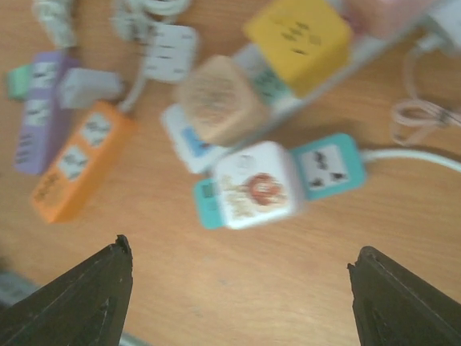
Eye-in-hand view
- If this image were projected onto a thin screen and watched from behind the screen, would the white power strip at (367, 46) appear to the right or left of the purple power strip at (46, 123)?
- left
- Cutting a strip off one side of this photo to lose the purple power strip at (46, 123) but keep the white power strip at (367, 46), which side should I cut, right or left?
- left
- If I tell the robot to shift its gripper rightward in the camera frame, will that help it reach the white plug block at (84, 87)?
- no
